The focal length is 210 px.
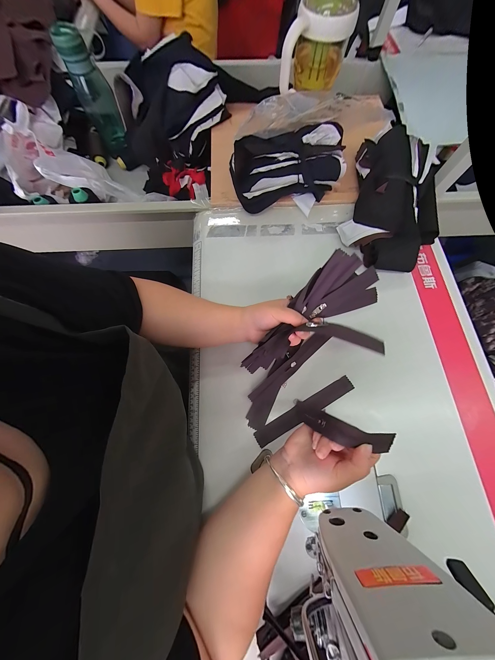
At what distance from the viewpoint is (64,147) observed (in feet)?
1.971

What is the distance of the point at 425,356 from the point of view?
0.388 metres

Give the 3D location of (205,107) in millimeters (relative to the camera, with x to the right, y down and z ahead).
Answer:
(-107, -563, 526)

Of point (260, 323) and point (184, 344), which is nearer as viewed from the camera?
point (260, 323)

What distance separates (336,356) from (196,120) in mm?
667

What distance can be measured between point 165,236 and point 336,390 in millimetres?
576

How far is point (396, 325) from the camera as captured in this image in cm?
40.3

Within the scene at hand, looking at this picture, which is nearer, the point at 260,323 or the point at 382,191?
the point at 260,323

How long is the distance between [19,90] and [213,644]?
1113mm

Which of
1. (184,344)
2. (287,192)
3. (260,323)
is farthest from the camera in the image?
(287,192)

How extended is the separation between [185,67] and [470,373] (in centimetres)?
92.1

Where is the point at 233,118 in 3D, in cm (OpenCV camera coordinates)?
(-3.8, -58.5, 57.6)

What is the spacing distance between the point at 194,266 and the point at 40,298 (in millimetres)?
304

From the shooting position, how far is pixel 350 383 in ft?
1.190

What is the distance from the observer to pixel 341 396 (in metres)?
0.355

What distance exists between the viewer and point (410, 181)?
41.9 centimetres

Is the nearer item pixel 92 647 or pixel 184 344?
pixel 92 647

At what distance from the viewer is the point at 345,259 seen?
0.286m

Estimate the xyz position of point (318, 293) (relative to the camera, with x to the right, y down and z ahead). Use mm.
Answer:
(104, -53, 305)

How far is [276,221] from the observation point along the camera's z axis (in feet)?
1.532

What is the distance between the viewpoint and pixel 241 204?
46.9cm

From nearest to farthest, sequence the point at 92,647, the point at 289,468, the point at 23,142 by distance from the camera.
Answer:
the point at 92,647
the point at 289,468
the point at 23,142

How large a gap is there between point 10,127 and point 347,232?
0.750m
